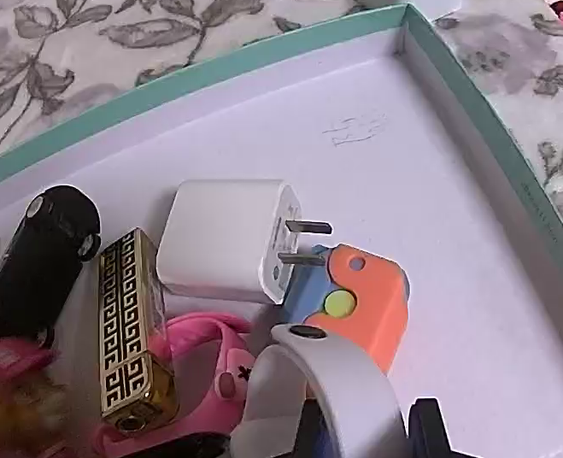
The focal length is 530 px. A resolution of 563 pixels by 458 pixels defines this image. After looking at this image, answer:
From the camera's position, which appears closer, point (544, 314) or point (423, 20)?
point (544, 314)

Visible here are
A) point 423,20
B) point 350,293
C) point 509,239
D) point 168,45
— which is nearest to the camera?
point 350,293

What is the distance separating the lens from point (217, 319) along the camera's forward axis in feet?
0.552

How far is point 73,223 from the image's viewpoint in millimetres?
205

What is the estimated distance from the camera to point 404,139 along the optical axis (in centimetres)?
22.0

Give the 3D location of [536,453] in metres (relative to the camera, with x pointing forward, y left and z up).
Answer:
(0.156, -0.088, -0.078)

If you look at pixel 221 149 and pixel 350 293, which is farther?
pixel 221 149

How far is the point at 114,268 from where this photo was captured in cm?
18.8

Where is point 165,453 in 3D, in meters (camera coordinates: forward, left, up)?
(0.149, 0.038, -0.067)

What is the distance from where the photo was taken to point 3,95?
0.278 meters

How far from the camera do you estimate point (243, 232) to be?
0.175 m

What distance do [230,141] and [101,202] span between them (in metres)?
0.064

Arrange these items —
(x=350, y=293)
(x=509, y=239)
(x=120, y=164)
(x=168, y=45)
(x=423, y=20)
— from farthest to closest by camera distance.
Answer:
(x=168, y=45)
(x=120, y=164)
(x=423, y=20)
(x=509, y=239)
(x=350, y=293)

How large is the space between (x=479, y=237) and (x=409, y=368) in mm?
60

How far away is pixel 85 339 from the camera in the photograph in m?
0.201

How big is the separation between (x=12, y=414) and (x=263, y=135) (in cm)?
15.3

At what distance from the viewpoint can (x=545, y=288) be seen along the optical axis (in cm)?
17.9

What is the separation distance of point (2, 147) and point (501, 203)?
0.255 meters

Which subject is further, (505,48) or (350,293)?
(505,48)

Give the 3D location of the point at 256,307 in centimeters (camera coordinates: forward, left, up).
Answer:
(17.7, 0.9, -2.6)

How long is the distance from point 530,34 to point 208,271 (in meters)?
0.207

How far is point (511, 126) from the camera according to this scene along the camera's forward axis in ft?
0.716

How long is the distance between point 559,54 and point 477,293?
0.147m
